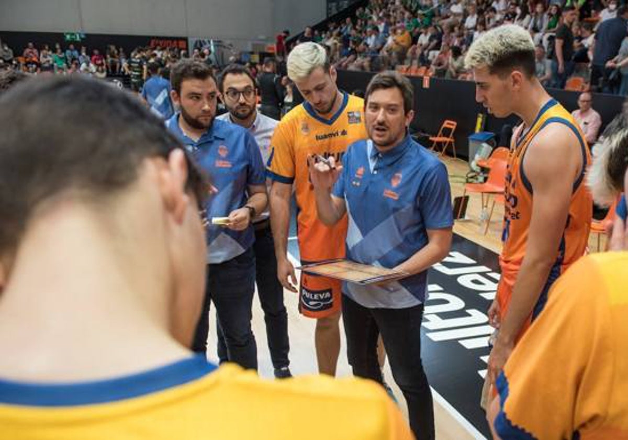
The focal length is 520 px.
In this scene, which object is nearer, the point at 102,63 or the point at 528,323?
the point at 528,323

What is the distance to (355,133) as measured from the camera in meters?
2.88

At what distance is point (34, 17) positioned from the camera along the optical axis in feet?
72.0

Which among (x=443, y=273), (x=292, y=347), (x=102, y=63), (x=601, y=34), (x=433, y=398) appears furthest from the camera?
(x=102, y=63)

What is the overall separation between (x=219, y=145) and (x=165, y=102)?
17.2 ft

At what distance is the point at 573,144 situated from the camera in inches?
74.4

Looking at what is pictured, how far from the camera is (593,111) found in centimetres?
716

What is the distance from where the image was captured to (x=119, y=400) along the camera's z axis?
20.5 inches

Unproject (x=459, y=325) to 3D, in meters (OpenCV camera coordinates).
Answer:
(1.12, 0.80, 3.99)

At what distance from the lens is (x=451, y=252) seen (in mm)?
5531

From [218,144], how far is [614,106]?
22.1 feet

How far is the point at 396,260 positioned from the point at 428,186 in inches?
14.0

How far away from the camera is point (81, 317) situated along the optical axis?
0.56 metres

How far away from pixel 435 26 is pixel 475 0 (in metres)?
1.16

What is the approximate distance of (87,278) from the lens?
58 cm

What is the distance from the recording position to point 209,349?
3.72 metres

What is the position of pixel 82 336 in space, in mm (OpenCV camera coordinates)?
(-246, 123, 555)

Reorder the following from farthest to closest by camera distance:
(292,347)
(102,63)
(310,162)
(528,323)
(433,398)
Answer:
(102,63), (292,347), (433,398), (310,162), (528,323)

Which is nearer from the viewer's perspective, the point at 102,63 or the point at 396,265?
the point at 396,265

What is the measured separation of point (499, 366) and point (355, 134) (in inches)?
56.1

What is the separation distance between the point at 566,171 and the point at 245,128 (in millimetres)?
1717

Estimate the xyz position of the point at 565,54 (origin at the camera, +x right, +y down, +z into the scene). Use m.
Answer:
(4.41, -2.91, 9.15)

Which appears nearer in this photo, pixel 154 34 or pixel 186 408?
pixel 186 408
